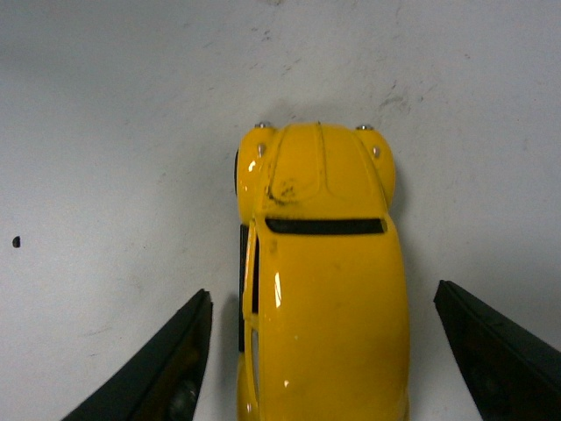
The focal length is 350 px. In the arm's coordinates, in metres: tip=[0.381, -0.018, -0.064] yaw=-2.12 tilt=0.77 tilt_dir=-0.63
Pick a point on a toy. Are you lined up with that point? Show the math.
Toy: pixel (320, 290)
Where the gripper would land if lowered vertically: (308, 293)
Offset right in the image ≈ 0.000 m
Offset up in the image ≈ 0.000 m
Image right, in the arm's axes = (cos(yaw), sin(yaw)) = (cos(-2.12), sin(-2.12)) = (-0.522, -0.853)
Image up, in the arm's axes = (-sin(yaw), cos(yaw)) = (0.853, -0.522)
Move = offset right × image right + offset up × image up = 0.000 × (-0.522, -0.853) + 0.000 × (0.853, -0.522) = (0.000, 0.000) m
Goal = tip + move = (0.381, -0.018) + (0.000, 0.000) = (0.381, -0.018) m
Length of the move = √(0.000² + 0.000²) = 0.000 m
Lined up (within 0.02 m)? 0.000 < 0.02, so yes
